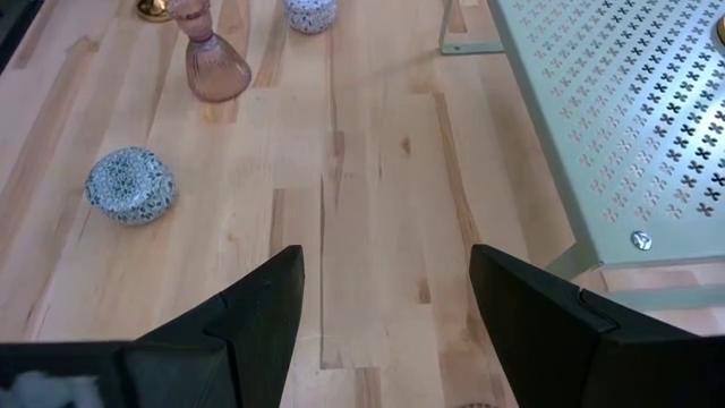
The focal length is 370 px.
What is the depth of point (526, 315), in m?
0.08
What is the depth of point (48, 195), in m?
0.34
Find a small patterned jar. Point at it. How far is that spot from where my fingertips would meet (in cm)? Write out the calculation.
Where the fingertips would meet: pixel (397, 266), depth ~ 10.9 cm
Small patterned jar: pixel (129, 183), depth ~ 29.6 cm
Forward = object depth - fingertip depth = 29.6 - 10.9 = 18.7 cm
Right of the fingertips ~ -19.9 cm
Down from the fingertips ~ -3.5 cm
Distance = sqrt(forward**2 + right**2 + down**2) = sqrt(18.7**2 + (-19.9)**2 + (-3.5)**2) = 27.5 cm
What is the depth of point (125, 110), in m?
0.39
